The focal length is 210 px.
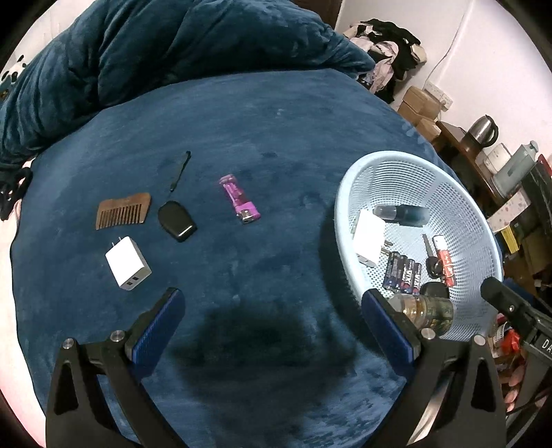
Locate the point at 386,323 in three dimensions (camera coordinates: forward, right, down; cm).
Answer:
(7.9, 5.0, 4.1)

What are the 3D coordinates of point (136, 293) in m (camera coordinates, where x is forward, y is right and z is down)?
(0.196, -0.156, 0.071)

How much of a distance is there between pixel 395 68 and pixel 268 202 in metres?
1.589

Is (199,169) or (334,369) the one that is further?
(199,169)

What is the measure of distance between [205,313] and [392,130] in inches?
20.72

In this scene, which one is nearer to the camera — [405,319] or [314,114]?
[405,319]

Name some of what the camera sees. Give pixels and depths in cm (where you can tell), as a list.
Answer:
- black fob [177, 221]: 23.8 cm
- white charger [128, 263]: 19.1 cm
- bunched blue quilt [155, 48]
- pink lighter [240, 198]: 26.0 cm
- wooden comb [123, 210]: 24.5 cm
- pale blue mesh basket [459, 193]

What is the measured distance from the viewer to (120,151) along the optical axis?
307mm

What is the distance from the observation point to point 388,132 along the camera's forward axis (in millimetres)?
407

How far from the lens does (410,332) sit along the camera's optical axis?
6.6 cm

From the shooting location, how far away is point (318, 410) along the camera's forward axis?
150 mm

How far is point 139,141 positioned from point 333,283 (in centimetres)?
40.9

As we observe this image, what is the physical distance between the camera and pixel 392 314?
0.080m

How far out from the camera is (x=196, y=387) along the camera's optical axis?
15.5cm

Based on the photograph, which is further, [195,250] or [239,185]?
[239,185]

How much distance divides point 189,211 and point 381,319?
0.242 m

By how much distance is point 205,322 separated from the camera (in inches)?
7.52

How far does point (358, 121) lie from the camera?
0.411m
